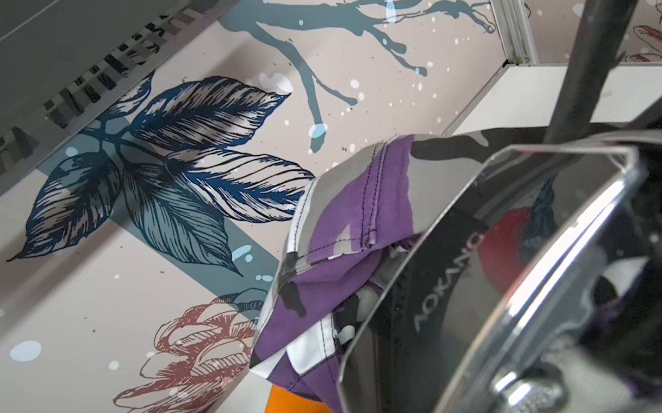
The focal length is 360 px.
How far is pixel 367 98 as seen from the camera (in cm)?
57.7

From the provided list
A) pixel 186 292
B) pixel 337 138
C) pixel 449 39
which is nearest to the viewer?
pixel 186 292

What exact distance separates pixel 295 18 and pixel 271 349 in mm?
412

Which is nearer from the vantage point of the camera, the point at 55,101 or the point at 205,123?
the point at 55,101

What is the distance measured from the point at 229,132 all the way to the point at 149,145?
0.289ft

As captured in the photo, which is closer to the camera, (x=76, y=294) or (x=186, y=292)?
(x=76, y=294)

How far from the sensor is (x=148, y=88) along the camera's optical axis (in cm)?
45.5

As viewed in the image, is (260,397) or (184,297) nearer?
(260,397)

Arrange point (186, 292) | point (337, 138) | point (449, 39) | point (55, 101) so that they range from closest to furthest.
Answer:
point (55, 101), point (186, 292), point (337, 138), point (449, 39)

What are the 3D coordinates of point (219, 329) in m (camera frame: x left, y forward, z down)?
(0.151, 0.550, 0.165)

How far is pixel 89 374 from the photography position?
0.491 metres

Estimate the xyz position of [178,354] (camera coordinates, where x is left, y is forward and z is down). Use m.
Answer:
(0.198, 0.533, 0.189)

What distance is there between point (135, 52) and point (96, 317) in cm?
31.9

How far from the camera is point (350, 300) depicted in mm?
221

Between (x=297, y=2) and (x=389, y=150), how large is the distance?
0.363 meters

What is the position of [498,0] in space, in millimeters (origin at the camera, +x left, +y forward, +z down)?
(-302, 625, -346)

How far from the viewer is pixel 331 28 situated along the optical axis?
528 mm

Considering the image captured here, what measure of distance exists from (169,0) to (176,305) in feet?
1.157

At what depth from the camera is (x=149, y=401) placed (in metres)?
0.528

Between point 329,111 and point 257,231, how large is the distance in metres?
0.193

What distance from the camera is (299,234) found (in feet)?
0.708

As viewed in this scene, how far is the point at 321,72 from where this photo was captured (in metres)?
0.536

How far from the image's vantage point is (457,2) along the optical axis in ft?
1.979
